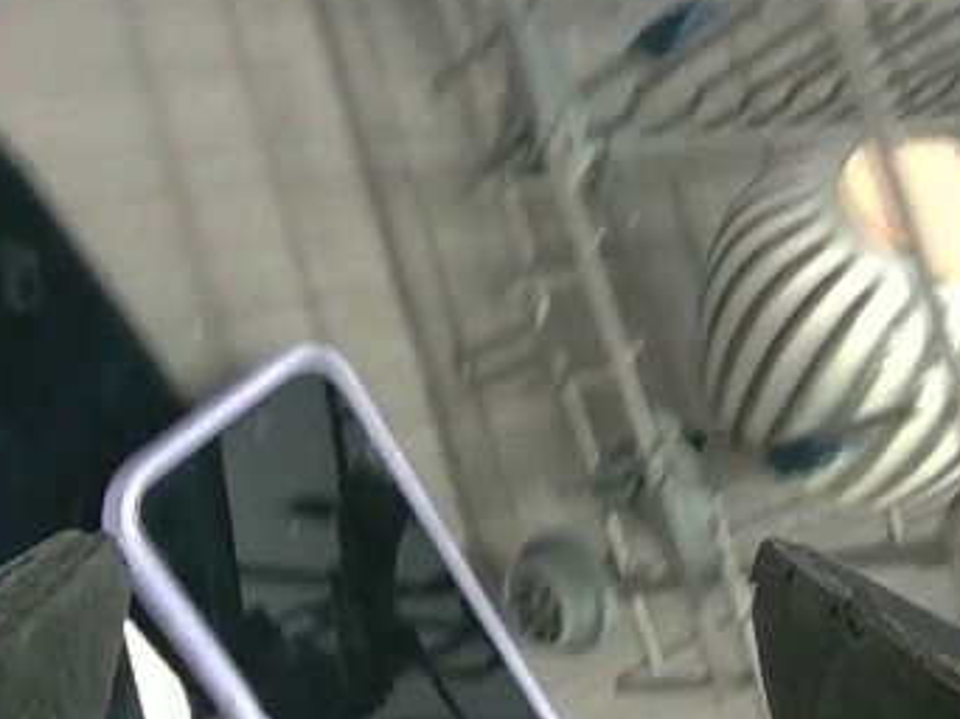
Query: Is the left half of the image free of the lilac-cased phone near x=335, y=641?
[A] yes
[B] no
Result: B
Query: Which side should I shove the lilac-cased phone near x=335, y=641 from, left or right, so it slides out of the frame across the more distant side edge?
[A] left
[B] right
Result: A
